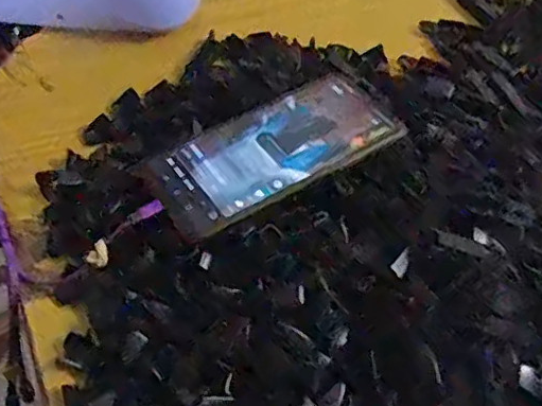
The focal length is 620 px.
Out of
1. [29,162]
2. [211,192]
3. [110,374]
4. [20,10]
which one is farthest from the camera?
[20,10]

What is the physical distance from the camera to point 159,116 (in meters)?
0.444

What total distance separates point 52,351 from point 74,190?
111mm

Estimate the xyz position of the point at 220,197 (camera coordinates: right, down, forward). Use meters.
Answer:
(-0.032, -0.003, 0.381)

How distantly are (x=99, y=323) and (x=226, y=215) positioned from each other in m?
0.097

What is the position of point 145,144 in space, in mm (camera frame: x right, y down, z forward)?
(-85, -40, 420)

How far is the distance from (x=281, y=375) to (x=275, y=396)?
0.011 metres

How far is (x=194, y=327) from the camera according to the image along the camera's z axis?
13.52 inches

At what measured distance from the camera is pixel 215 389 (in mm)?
323

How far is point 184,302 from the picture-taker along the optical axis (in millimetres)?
351

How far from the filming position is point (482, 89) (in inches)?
19.50

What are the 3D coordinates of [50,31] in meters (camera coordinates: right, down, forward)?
(-0.182, -0.142, 0.503)

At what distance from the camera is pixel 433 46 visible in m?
0.542

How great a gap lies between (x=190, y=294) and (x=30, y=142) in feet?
0.617

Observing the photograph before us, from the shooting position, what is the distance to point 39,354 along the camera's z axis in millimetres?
350

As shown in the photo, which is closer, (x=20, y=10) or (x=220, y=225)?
(x=220, y=225)

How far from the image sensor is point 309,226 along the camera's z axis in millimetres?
374

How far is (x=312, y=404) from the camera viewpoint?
32.3cm

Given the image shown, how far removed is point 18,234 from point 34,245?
0.047 feet

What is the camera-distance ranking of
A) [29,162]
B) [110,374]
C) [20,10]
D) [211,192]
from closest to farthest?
[110,374] → [211,192] → [29,162] → [20,10]

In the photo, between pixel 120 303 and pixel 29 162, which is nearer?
pixel 120 303

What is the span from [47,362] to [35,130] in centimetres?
18.5

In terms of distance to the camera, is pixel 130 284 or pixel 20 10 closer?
pixel 130 284
